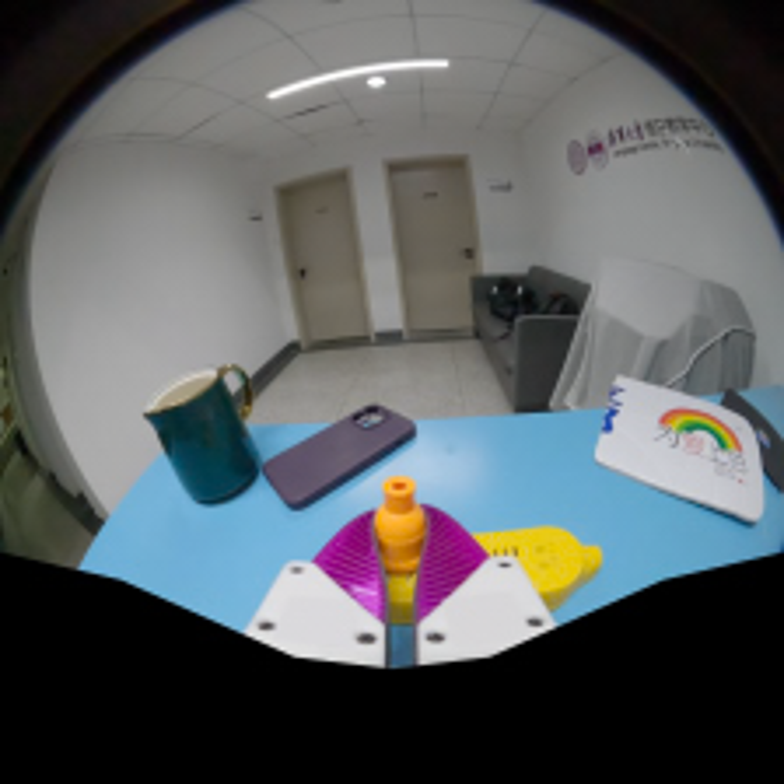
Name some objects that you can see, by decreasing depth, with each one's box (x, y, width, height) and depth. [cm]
- beige door: [280, 172, 88, 171]; 315.8 cm
- beige door: [388, 161, 92, 171]; 288.1 cm
- black bag: [486, 276, 53, 46]; 227.1 cm
- black bag: [539, 294, 39, 21]; 178.5 cm
- gray sofa: [469, 266, 123, 147]; 148.1 cm
- purple smartphone: [262, 406, 154, 102]; 29.7 cm
- green ceramic mug: [144, 364, 115, 140]; 24.3 cm
- yellow plastic toy: [388, 574, 28, 52]; 14.8 cm
- yellow plastic toy: [476, 525, 126, 84]; 14.3 cm

